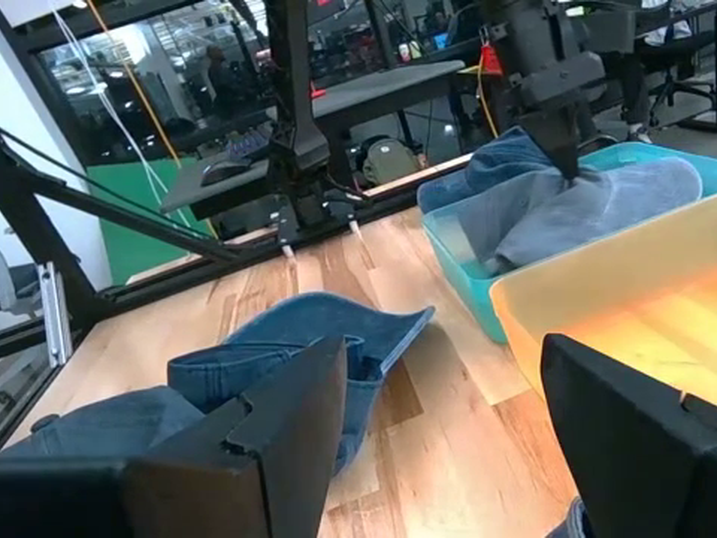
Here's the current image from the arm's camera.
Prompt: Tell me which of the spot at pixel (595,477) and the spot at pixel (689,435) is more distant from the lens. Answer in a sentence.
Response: From the camera's viewpoint, the farther of the spot at pixel (595,477) and the spot at pixel (689,435) is the spot at pixel (595,477).

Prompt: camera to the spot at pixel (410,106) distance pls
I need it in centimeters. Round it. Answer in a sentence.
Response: In this image, the depth of the spot at pixel (410,106) is roughly 117 cm.

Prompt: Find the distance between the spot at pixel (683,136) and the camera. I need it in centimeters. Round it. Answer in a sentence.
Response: From the viewpoint of this photo, the spot at pixel (683,136) is 295 cm away.

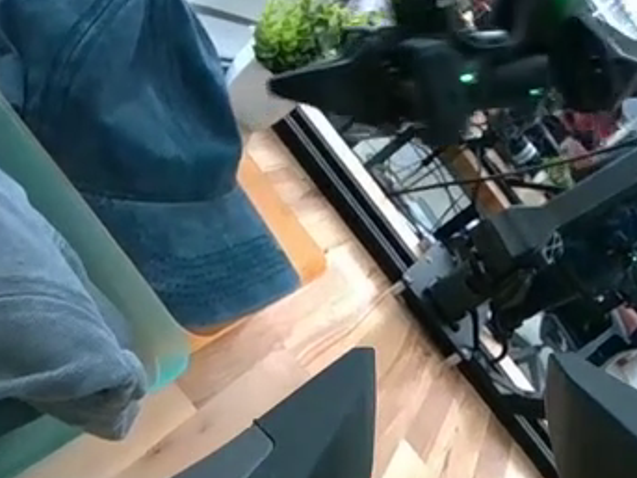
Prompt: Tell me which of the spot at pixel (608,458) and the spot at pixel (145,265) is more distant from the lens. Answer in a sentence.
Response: From the camera's viewpoint, the farther of the spot at pixel (608,458) and the spot at pixel (145,265) is the spot at pixel (145,265).

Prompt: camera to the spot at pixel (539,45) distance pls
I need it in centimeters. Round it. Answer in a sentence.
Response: In this image, the depth of the spot at pixel (539,45) is roughly 41 cm.

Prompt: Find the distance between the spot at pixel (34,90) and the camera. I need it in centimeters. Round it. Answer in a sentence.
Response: From the viewpoint of this photo, the spot at pixel (34,90) is 34 cm away.

